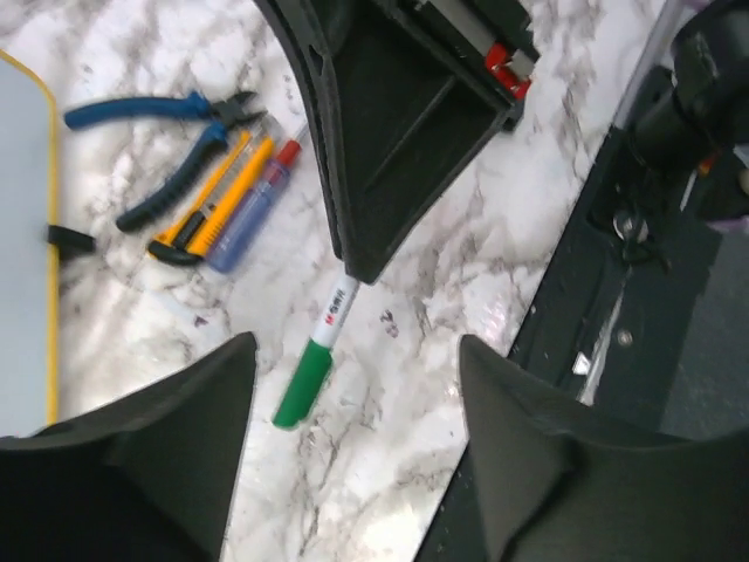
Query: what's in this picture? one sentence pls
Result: A wrist or gripper camera view of a marbled white surface with a green-capped marker, pliers, a yellow utility knife and a blue-handled tool on it, plus black gripper parts in the foreground.
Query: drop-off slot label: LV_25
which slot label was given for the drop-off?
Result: The drop-off slot label is LV_25.
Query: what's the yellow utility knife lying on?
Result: the white marbled surface
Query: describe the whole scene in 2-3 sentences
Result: Some hand tools lie together on a white marbled surface, next to a pale panel with a yellow edge on the left. A marker with a green end is near the middle, partly behind a large black part that reaches down from the top. Two blurry dark fingers come in at the bottom, and there is dark equipment on the right.
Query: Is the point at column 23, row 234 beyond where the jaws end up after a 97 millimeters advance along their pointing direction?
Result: Yes
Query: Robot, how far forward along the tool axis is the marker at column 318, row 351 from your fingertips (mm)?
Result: 20 millimeters
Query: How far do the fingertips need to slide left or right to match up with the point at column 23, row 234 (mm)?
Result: Left by 223 millimeters
